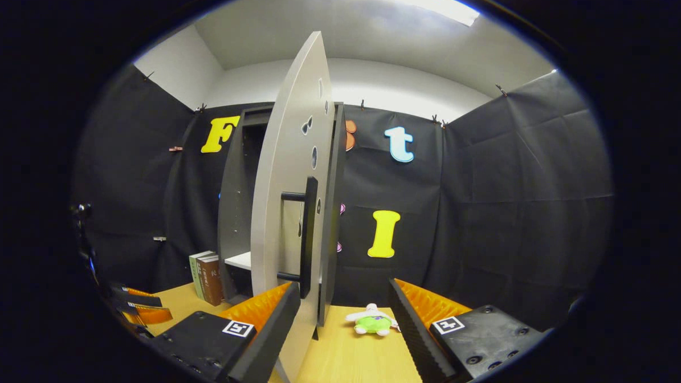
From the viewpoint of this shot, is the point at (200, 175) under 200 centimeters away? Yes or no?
yes
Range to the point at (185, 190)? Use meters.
It's 0.922 meters away.
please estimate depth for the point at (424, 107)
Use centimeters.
Depth: 114.9 centimeters.
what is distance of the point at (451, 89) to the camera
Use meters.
About 1.203 meters from the camera.
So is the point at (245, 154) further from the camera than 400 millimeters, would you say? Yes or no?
yes
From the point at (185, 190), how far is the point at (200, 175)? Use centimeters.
It's about 17.7 centimeters.
